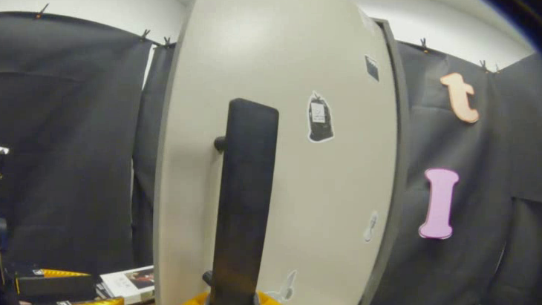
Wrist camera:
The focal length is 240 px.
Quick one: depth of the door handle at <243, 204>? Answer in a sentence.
It's about 11.1cm away.
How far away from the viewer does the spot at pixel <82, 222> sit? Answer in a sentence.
It's about 62.1cm away.
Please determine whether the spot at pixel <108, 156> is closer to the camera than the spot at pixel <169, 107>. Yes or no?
No.
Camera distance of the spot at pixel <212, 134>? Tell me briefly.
About 13.3cm from the camera.
